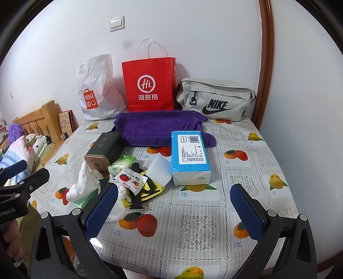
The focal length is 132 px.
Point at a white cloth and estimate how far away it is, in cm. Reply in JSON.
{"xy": [85, 182], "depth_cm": 25.8}
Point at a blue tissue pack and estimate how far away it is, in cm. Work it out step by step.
Location: (188, 156)
Opposite edges: (171, 158), (207, 157)
Span in the image = √((207 - 171)² + (158 - 157)²) = 36 px
True span ≈ 8.7 cm
Depth = focal length · true span / span in the image = 132 · 8.7 / 36 = 31.9 cm
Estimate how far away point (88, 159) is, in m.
0.312
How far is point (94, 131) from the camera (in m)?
0.518
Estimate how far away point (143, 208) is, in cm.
24.6
